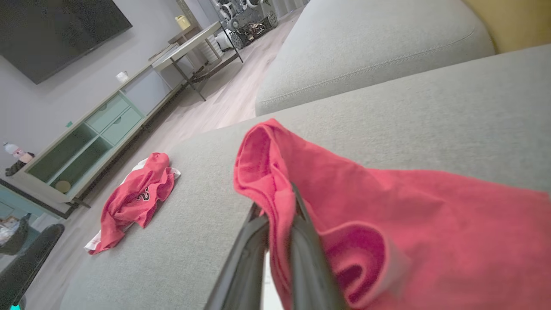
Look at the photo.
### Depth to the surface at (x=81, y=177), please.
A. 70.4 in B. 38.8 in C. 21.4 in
A.

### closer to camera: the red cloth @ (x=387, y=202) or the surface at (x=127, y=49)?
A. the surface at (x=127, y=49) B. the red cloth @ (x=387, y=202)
B.

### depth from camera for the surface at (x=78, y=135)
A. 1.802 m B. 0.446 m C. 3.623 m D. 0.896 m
A.

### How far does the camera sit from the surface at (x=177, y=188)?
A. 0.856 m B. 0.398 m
B.

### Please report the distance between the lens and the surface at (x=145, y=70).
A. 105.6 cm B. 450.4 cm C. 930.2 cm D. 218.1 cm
D.

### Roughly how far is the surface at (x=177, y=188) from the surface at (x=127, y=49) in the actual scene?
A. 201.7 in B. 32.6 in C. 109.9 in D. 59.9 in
C.

